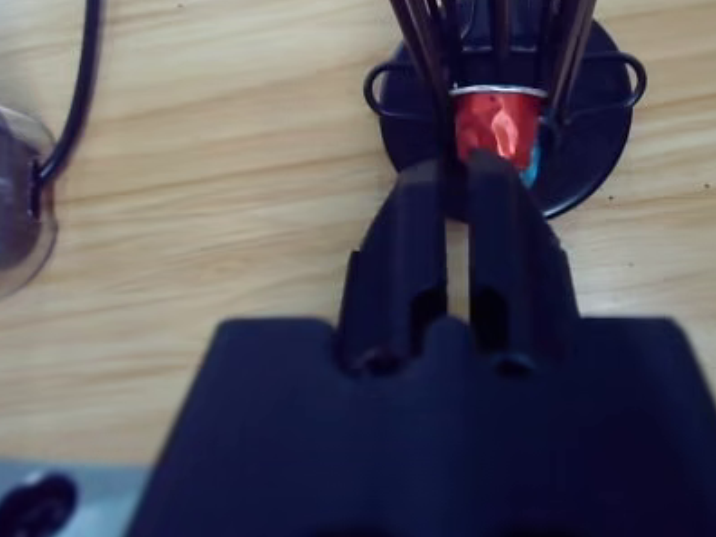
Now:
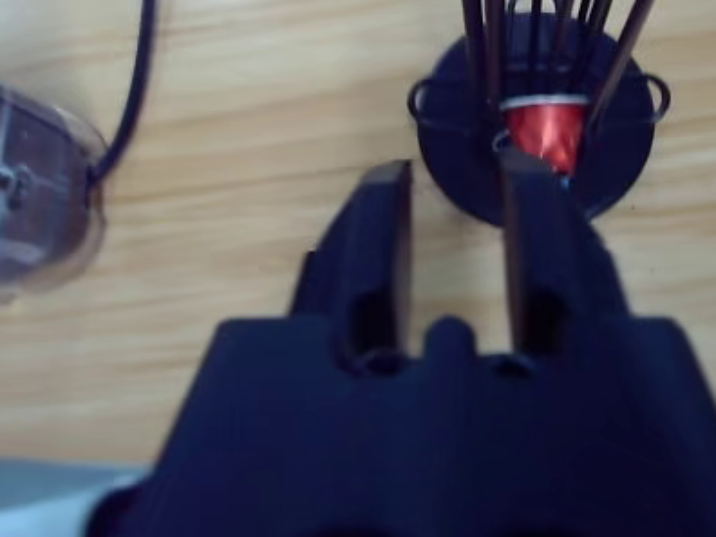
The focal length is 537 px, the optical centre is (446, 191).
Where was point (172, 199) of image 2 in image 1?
[126, 199]
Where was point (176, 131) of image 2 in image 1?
[127, 126]
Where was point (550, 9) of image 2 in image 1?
out of view
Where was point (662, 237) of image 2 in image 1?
[642, 230]
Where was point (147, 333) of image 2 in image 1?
[104, 341]
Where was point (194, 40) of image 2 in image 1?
[145, 28]
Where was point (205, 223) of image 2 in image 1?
[161, 224]
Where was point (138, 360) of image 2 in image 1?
[96, 369]
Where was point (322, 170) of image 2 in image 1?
[282, 165]
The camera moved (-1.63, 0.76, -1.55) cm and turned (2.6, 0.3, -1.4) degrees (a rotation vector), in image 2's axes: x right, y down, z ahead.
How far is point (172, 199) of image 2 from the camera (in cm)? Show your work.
In image 1: (126, 199)
Lens distortion: small
Without the rotation = (126, 199) rotated by (-2.6, -0.3, 1.4) degrees = (121, 216)
Parallax in x = 121 - 172 = -51 px
Pixels from centre = 121 - 446 = -325 px
Depth = (focal length × move right - pixels from centre × move ahead) / parallax = (537 × (-1.63) - (-325) × (-1.55)) / (-51) = (-875.31 - 503.75) / (-51) = -1379.06 / (-51) = 27.0 cm
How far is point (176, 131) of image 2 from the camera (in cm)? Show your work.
In image 1: (127, 126)
Lens distortion: small
Without the rotation = (127, 126) rotated by (-2.6, -0.3, 1.4) degrees = (126, 143)
Parallax in x = 126 - 176 = -50 px
Pixels from centre = 126 - 446 = -320 px
Depth = (focal length × move right - pixels from centre × move ahead) / parallax = (537 × (-1.63) - (-320) × (-1.55)) / (-50) = (-875.31 - 496) / (-50) = -1371.31 / (-50) = 27.4 cm
